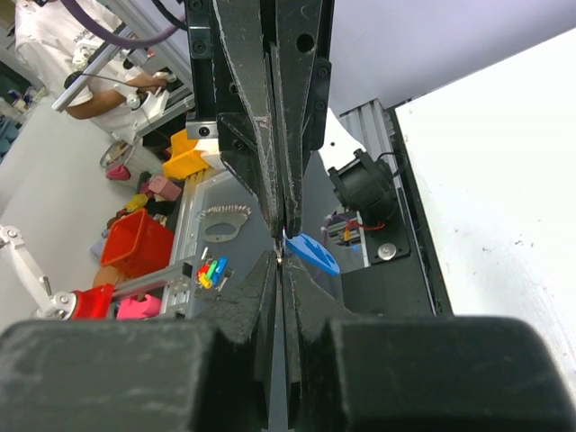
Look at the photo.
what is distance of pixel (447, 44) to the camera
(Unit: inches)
27.2 inches
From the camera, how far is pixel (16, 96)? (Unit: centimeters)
243.8 centimeters
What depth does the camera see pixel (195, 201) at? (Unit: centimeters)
97.3 centimeters
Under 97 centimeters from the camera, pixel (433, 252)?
Yes
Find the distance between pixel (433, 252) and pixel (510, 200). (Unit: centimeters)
13.5 centimeters
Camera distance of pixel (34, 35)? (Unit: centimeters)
121.0 centimeters
